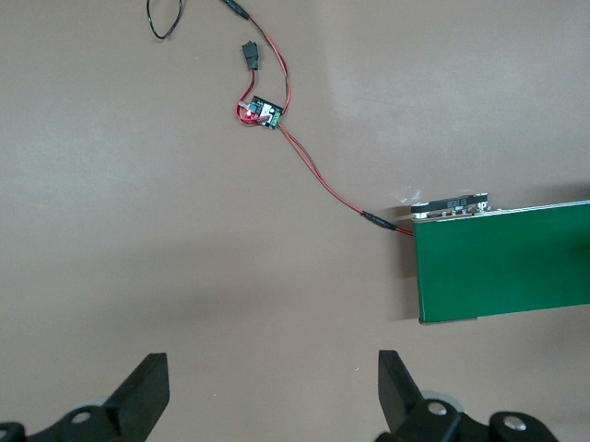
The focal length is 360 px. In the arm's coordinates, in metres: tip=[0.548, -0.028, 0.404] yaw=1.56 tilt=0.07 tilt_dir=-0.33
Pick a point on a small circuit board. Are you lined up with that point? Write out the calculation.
Small circuit board: at (261, 113)
Where the gripper would land: (297, 223)
Offset right in the picture ≈ -0.052 m
Offset up in the picture ≈ 0.169 m
Picture right, in the arm's axes = (cos(yaw), sin(yaw)) = (cos(1.56), sin(1.56)) = (0.011, 1.000)
Picture up, in the arm's axes = (-sin(yaw), cos(yaw)) = (-1.000, 0.011)
Move = offset right × picture right + offset up × picture up = -0.052 × (0.011, 1.000) + 0.169 × (-1.000, 0.011) = (-0.170, -0.050) m
Goal = tip + move = (0.548, -0.028) + (-0.170, -0.050) = (0.378, -0.078) m
Distance to move = √((-0.170)² + (-0.050)²) = 0.177 m
Lined up (within 0.02 m)? 0.177 ≥ 0.02, so no
